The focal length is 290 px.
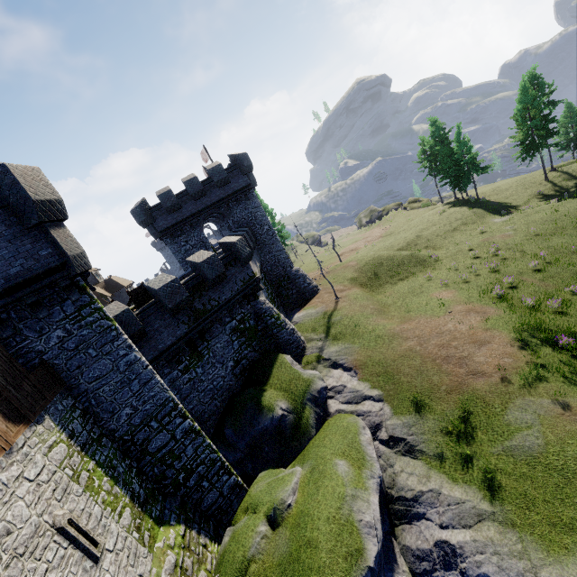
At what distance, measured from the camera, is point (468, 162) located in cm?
4003

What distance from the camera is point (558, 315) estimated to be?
16.2 meters

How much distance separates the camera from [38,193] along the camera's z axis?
911cm

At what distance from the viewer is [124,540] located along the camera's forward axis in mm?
8414

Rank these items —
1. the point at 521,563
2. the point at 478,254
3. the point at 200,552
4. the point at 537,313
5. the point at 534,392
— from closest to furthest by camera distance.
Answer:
1. the point at 521,563
2. the point at 200,552
3. the point at 534,392
4. the point at 537,313
5. the point at 478,254

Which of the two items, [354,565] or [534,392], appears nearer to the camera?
[354,565]

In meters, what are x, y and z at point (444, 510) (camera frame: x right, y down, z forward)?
(5.74, 8.15, 10.59)

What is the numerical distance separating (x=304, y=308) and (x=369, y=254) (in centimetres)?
1089

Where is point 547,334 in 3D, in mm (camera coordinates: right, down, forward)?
(12599, 2257, 14023)

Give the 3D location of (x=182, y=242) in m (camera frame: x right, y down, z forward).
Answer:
(-10.11, -4.43, 27.53)

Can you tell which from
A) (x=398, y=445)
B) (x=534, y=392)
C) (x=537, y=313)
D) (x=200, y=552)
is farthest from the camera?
(x=537, y=313)

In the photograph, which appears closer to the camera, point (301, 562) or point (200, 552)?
point (301, 562)

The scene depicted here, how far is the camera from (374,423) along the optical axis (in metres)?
15.0

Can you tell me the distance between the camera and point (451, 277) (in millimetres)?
24344

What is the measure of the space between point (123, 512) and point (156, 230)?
2223 centimetres

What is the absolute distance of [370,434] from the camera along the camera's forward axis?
46.3 ft

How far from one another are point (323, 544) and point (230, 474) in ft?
19.5

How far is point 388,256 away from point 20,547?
31386 millimetres

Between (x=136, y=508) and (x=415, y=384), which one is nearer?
(x=136, y=508)

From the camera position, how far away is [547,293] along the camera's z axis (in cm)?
1858

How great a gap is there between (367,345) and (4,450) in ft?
57.3

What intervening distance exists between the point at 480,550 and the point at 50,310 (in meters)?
15.8

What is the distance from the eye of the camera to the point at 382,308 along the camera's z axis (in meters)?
23.8
